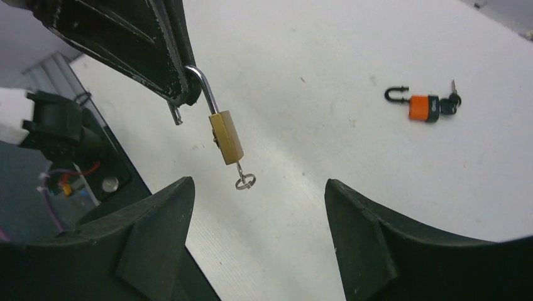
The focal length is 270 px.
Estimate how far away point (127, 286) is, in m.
0.077
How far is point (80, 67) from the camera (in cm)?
60.0
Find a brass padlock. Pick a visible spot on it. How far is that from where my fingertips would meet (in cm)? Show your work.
Where the fingertips would meet: at (259, 183), depth: about 14.9 cm
Brass padlock: at (226, 140), depth: about 16.5 cm
Ahead = object depth - fingertip depth = 16.5 - 14.9 = 1.6 cm
Right of the fingertips: about -2.0 cm
Down from the fingertips: about -2.4 cm
Distance = sqrt(ahead^2 + right^2 + down^2) = sqrt(1.6^2 + (-2.0)^2 + (-2.4)^2) = 3.5 cm
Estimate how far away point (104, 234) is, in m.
0.071
